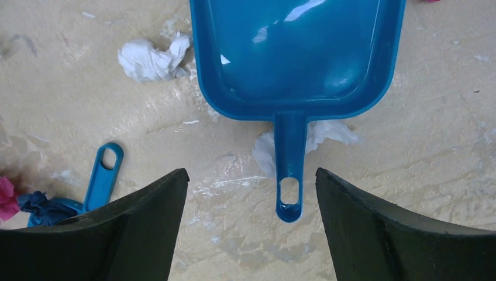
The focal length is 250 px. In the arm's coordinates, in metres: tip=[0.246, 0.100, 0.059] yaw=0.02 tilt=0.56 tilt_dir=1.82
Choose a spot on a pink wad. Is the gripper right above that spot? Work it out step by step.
Pink wad: at (6, 191)
Going straight down, the gripper lands at: (258, 162)
Gap right in the image ≈ -0.211 m
Gap up in the image ≈ -0.030 m
Image right, in the arm's axes = (cos(yaw), sin(yaw)) = (cos(0.02), sin(0.02)) = (1.000, 0.020)
Image up, in the arm's axes = (-sin(yaw), cos(yaw)) = (-0.020, 1.000)
Move = gap right × image right + gap up × image up = -0.211 × (1.000, 0.020) + (-0.030) × (-0.020, 1.000) = (-0.210, -0.034) m
Goal = tip + move = (0.246, 0.100) + (-0.210, -0.034) = (0.036, 0.066) m
Length of the move = √((-0.210)² + (-0.034)²) = 0.213 m
Lined up (within 0.02 m)? 0.213 ≥ 0.02, so no
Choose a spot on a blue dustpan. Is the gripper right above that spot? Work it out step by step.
Blue dustpan: at (296, 55)
Going straight down, the gripper lands at: (258, 162)
Gap right in the image ≈ 0.025 m
Gap up in the image ≈ 0.077 m
Image right, in the arm's axes = (cos(yaw), sin(yaw)) = (cos(0.02), sin(0.02)) = (1.000, 0.020)
Image up, in the arm's axes = (-sin(yaw), cos(yaw)) = (-0.020, 1.000)
Move = gap right × image right + gap up × image up = 0.025 × (1.000, 0.020) + 0.077 × (-0.020, 1.000) = (0.023, 0.077) m
Goal = tip + move = (0.246, 0.100) + (0.023, 0.077) = (0.269, 0.177) m
Length of the move = √(0.023² + 0.077²) = 0.080 m
Lined up (within 0.02 m)? 0.080 ≥ 0.02, so no
